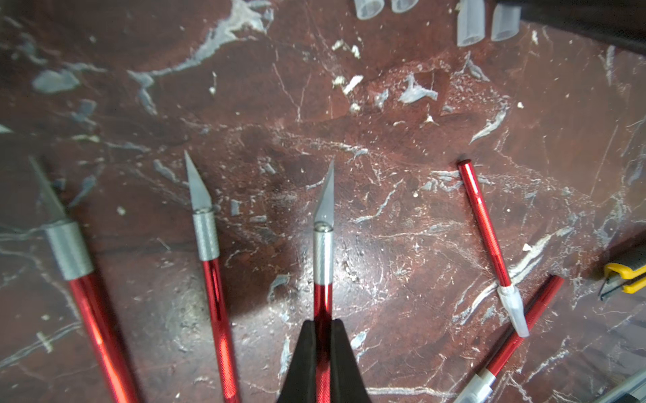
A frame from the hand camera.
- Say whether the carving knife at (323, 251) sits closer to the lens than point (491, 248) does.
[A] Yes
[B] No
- [A] Yes
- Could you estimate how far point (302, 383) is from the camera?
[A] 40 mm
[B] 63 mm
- [B] 63 mm
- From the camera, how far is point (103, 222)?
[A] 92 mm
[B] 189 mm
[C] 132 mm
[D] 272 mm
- [A] 92 mm
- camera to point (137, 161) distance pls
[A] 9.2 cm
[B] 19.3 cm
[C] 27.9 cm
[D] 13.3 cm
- [A] 9.2 cm
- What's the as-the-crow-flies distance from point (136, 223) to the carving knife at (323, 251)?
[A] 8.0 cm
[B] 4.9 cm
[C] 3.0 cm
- [A] 8.0 cm
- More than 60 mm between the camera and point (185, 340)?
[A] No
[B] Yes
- [B] Yes
